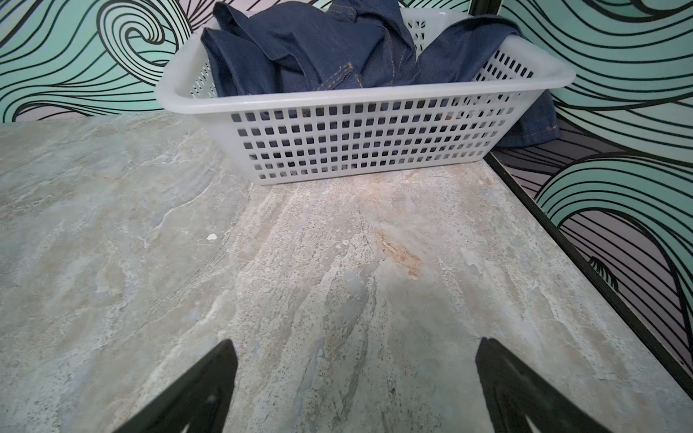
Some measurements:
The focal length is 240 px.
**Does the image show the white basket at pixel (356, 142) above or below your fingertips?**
above

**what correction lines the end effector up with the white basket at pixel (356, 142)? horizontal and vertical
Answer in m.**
right by 0.003 / up by 0.040

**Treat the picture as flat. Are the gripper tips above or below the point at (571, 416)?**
above

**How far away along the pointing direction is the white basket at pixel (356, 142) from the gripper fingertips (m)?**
0.171

